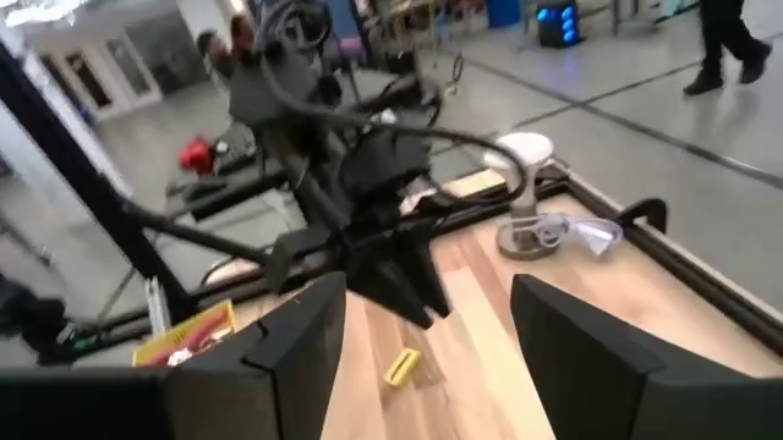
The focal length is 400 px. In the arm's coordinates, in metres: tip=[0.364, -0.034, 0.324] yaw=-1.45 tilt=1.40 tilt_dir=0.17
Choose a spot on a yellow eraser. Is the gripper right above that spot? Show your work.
Yellow eraser: pixel (404, 366)
Where the gripper would land: below the picture
Error right in the picture ≈ -0.088 m
Error up in the picture ≈ 0.253 m
Picture right, in the arm's axes = (cos(yaw), sin(yaw)) = (cos(-1.45), sin(-1.45)) = (0.121, -0.993)
Picture up, in the arm's axes = (-sin(yaw), cos(yaw)) = (0.993, 0.121)
Move = error right × picture right + error up × picture up = -0.088 × (0.121, -0.993) + 0.253 × (0.993, 0.121) = (0.241, 0.118) m
New position = tip + move = (0.364, -0.034) + (0.241, 0.118) = (0.605, 0.084) m
Distance to move = √(0.241² + 0.118²) = 0.268 m
Lined up (within 0.02 m)? 0.268 ≥ 0.02, so no
